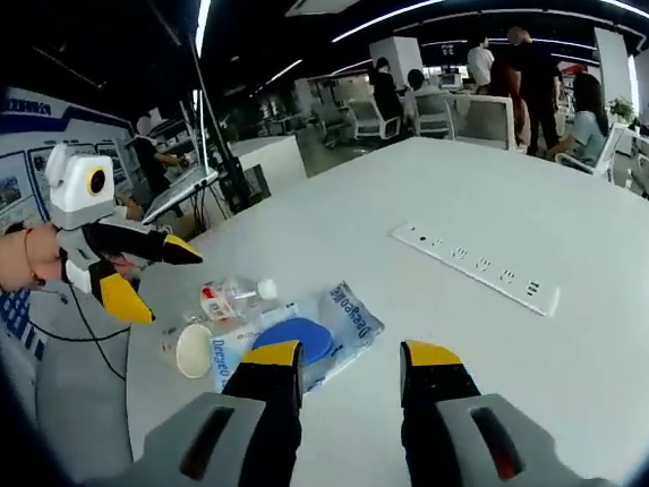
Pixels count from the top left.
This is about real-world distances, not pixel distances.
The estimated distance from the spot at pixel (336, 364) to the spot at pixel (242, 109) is 545.7 cm.
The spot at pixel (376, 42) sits 388.5 cm from the camera.
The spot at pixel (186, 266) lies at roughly 53.1 cm from the camera.
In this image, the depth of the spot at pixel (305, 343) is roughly 26.5 cm.
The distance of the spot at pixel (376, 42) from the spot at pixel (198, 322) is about 599.3 cm.
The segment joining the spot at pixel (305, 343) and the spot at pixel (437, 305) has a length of 16.7 cm.
